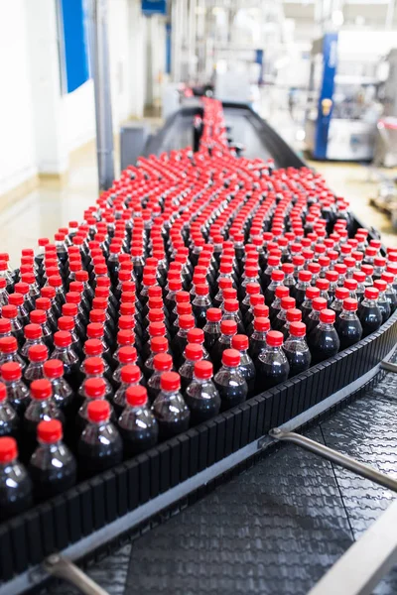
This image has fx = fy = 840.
Width of the plastic bottle near (52, 462) please. Tell me briefly.
Maybe 0.06 m.
What is the depth value of the plastic bottle near (52, 462)? Tell me briefly.
1.06 m.
